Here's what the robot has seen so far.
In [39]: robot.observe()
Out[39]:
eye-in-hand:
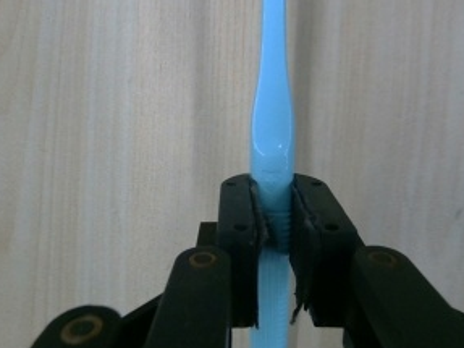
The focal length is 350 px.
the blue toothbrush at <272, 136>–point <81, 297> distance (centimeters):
11.3
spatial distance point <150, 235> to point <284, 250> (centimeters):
6.8
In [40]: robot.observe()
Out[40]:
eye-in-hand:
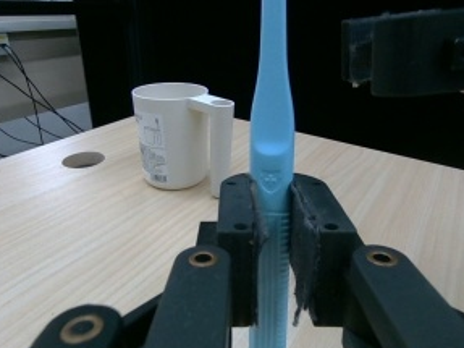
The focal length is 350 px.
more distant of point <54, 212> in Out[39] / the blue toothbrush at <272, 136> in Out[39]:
point <54, 212> in Out[39]
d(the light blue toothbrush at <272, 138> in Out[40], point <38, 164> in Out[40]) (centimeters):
41.3
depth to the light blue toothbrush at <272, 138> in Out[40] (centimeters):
8.6
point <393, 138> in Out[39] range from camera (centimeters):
13.5
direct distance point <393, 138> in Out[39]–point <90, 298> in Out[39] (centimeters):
13.9
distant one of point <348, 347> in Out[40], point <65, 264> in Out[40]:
point <65, 264> in Out[40]
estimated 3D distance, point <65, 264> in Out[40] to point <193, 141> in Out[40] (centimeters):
15.6
